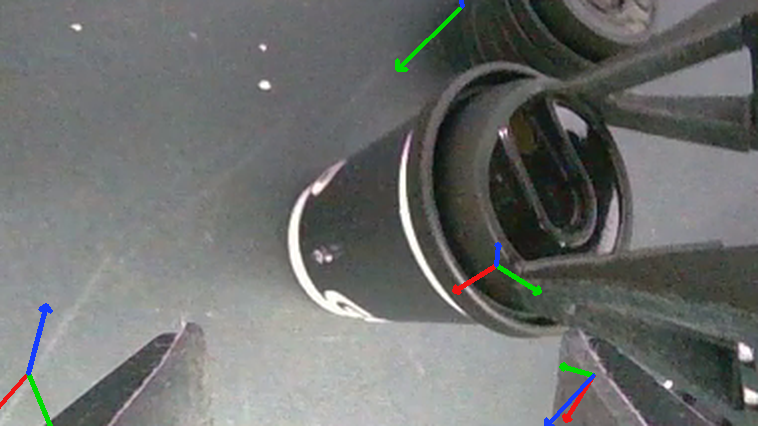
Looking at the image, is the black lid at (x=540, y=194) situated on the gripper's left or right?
right
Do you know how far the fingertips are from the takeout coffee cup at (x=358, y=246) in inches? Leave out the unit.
6.7
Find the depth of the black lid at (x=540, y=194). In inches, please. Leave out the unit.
9.6
